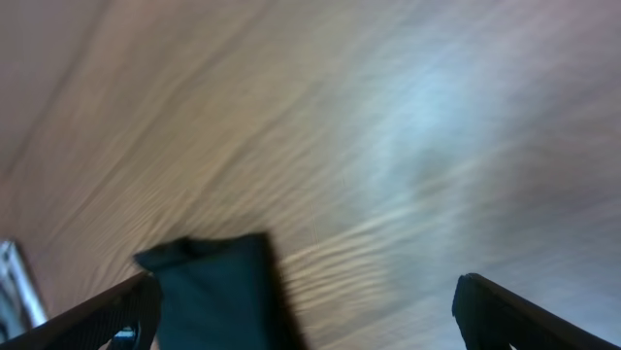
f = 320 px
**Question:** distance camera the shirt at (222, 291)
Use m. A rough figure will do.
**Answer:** about 0.30 metres

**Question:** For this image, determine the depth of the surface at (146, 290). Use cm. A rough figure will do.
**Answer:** about 9 centimetres

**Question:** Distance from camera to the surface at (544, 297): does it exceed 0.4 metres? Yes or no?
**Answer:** no

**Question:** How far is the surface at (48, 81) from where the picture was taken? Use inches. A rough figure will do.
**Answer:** about 18 inches

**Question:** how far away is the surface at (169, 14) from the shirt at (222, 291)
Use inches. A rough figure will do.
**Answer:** about 12 inches

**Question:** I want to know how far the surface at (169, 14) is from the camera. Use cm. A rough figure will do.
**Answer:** about 34 centimetres

